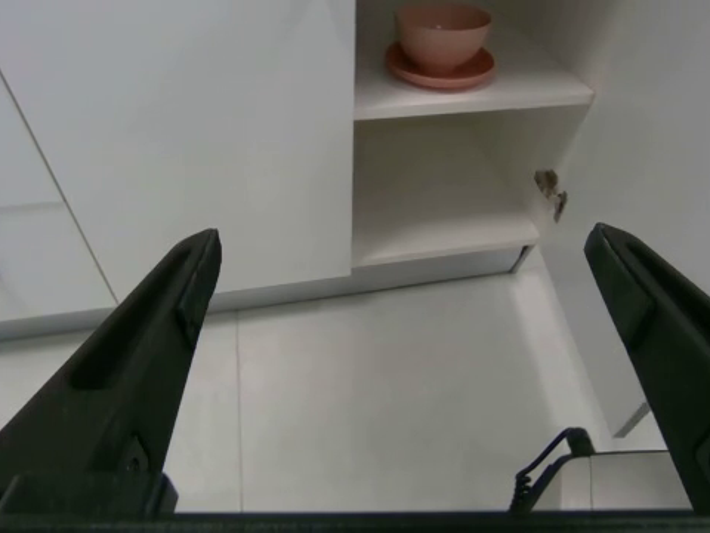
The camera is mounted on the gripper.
So how far away from us is the point at column 632, row 160 in this picture? A rough figure will do. Looks like 626 mm.
I'm trying to figure out how much farther back the point at column 293, row 422 is than the point at column 629, row 88. Any idea? A rough figure will do. About 97 mm.
camera to the point at column 216, row 487 longer than camera to the point at column 138, row 36? Reply YES or NO. YES.
So how far away from us is the point at column 638, row 62 in this picture? A rough figure will do. Maybe 586 mm.
please estimate depth for the point at column 624, row 70
A rough figure will do. Close to 606 mm.
